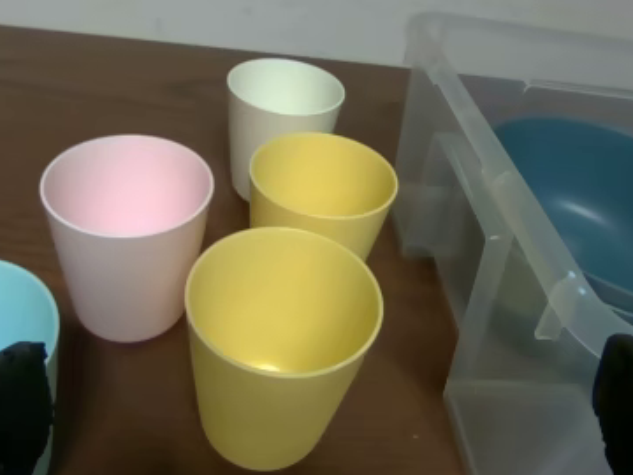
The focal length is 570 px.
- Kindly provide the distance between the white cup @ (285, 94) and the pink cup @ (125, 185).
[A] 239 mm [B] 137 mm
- [B]
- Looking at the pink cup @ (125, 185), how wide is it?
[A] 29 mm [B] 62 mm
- [B]
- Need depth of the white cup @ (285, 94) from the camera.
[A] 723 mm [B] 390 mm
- [B]
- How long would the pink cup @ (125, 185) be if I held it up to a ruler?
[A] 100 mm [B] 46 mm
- [A]
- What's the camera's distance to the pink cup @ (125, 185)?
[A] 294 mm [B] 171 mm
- [A]
